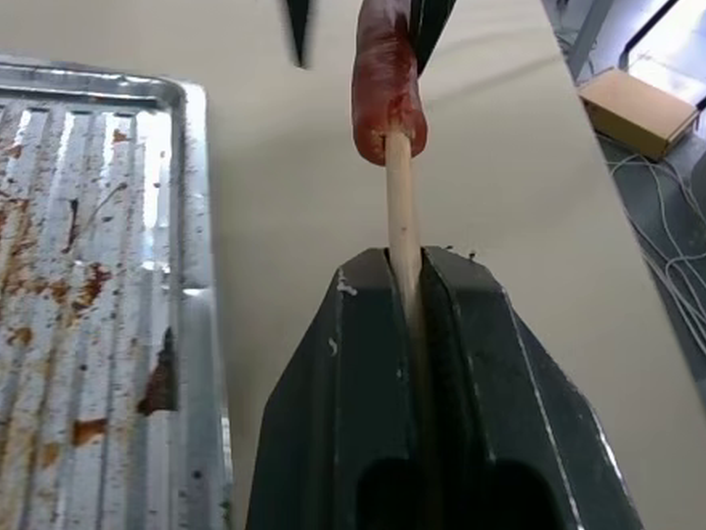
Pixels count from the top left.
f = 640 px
Camera distance of the wooden skewer near <400, 201>? Answer in centimetres. Round it. Digits only. 11
distance from camera to the spot at <286, 248>? Answer in centimetres. Round it. Digits only. 17
need distance the spot at <143, 273> to the wooden skewer near <400, 201>
Answer in centimetres. Round it. Digits only. 8
